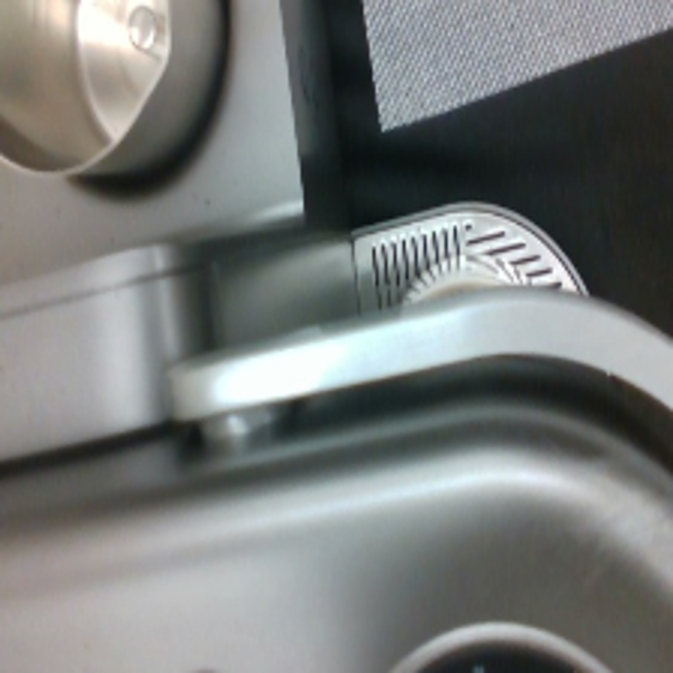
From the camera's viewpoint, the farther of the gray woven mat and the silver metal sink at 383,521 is the gray woven mat.
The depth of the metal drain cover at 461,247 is 40.1 cm.
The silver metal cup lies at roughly 35.2 cm from the camera.
